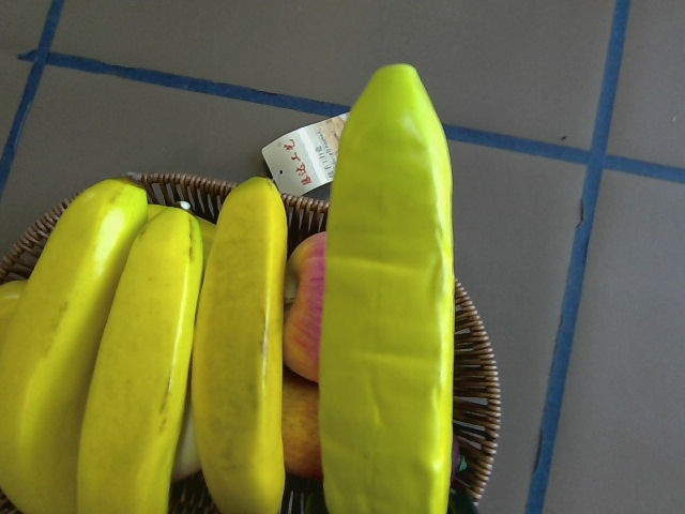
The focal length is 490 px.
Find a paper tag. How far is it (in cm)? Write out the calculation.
Position in the image: (301, 160)
Edge pixels: (302, 128), (326, 182)
Span in the image = √((326 - 302)² + (182 - 128)²) = 59 px
Actual span ≈ 4.1 cm
Distance from the camera = focal length × actual span / span in the image = 490 × 4.1 / 59 = 34.1 cm
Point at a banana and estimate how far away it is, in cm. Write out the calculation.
Position in the image: (48, 352)
Edge pixels: (7, 329), (97, 351)
Span in the image = √((97 - 7)² + (351 - 329)²) = 93 px
Actual span ≈ 4.1 cm
Distance from the camera = focal length × actual span / span in the image = 490 × 4.1 / 93 = 21.6 cm
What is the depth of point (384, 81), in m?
0.13
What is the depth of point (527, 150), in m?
0.33
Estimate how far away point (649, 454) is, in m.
0.30
